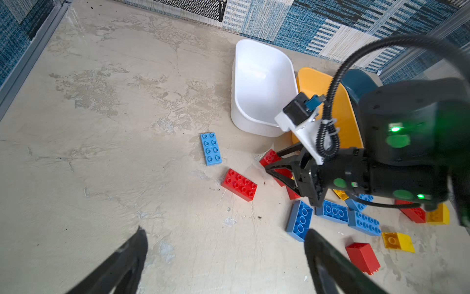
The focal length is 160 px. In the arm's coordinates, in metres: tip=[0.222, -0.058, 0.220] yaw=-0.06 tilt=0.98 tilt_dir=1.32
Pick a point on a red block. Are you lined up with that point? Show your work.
Red block: pixel (237, 184)
Spot straight below the gripper: (188, 236)
Offset right in the image: about 0.080 m
Offset up in the image: about 0.080 m
Image right, in the arm's axes = (cos(yaw), sin(yaw)) = (cos(-0.06), sin(-0.06)) = (0.998, -0.060)
Image up, in the arm's axes = (-sin(yaw), cos(yaw)) = (0.060, 0.998)
Move = offset right * image right + offset up * image up = 0.080 * (0.998, -0.060) + 0.080 * (0.060, 0.998) = (0.085, 0.075) m
Target = tip + move = (0.222, -0.058) + (0.085, 0.075) = (0.307, 0.017) m
Distance to move = sqrt(0.085^2 + 0.075^2) = 0.113 m
Lined up (within 0.02 m)? 0.113 >= 0.02, so no
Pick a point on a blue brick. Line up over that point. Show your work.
Blue brick: pixel (302, 211)
Spot straight below the gripper: (188, 236)
Offset right in the image: about 0.222 m
Offset up in the image: about 0.038 m
Image right, in the arm's axes = (cos(yaw), sin(yaw)) = (cos(-0.06), sin(-0.06)) = (0.998, -0.060)
Image up, in the arm's axes = (-sin(yaw), cos(yaw)) = (0.060, 0.998)
Move = offset right * image right + offset up * image up = 0.222 * (0.998, -0.060) + 0.038 * (0.060, 0.998) = (0.224, 0.025) m
Target = tip + move = (0.222, -0.058) + (0.224, 0.025) = (0.446, -0.033) m
Distance to move = sqrt(0.224^2 + 0.025^2) = 0.225 m
Lined up to begin with (within 0.02 m)? 0.225 >= 0.02, so no
